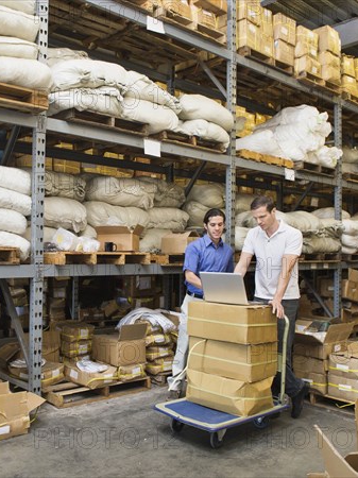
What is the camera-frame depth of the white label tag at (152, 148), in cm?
558.2
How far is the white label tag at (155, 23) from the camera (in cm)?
550.0
